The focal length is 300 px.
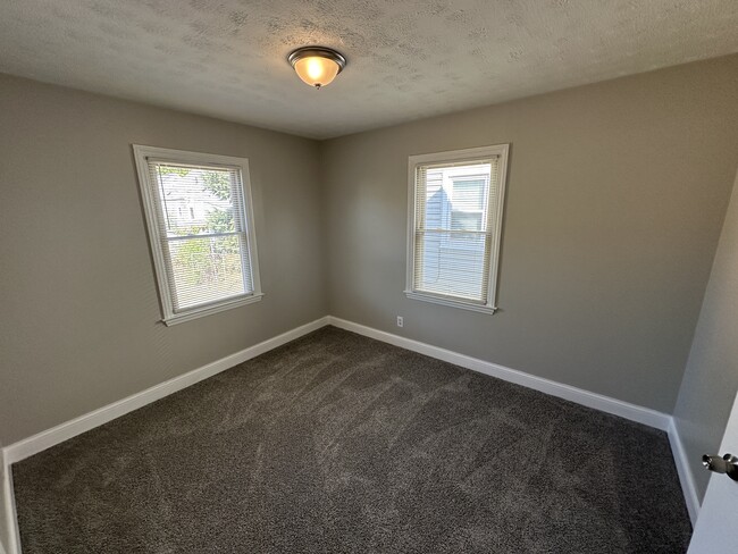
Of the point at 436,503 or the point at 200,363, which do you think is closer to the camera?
the point at 436,503

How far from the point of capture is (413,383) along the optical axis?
2.85 m

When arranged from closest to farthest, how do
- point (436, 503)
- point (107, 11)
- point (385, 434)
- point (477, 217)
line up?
point (107, 11) → point (436, 503) → point (385, 434) → point (477, 217)

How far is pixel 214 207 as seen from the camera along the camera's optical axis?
9.42 ft

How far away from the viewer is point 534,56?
1.71 metres

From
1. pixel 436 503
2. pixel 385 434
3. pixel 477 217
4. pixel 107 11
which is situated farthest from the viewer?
pixel 477 217

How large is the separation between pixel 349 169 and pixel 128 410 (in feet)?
10.3

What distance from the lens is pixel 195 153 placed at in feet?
8.74

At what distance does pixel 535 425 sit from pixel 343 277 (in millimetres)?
2580

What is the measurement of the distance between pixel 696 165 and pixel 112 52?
11.2 ft

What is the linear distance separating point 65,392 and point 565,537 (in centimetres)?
329

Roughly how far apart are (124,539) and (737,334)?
3154mm

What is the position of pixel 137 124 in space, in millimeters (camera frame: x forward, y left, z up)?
(2328, 1782, 1178)

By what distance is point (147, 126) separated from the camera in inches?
93.6

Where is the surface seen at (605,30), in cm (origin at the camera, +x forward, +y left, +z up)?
(146, -114, 119)

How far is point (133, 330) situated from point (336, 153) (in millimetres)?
2733

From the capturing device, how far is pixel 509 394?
265 cm

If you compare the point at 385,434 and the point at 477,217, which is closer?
the point at 385,434

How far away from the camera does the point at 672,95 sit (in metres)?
1.87

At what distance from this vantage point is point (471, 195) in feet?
9.18

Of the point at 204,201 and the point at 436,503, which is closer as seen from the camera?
the point at 436,503

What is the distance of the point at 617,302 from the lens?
2.23m

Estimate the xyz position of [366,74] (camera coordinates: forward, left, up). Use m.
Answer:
(1.92, 0.02, 1.29)
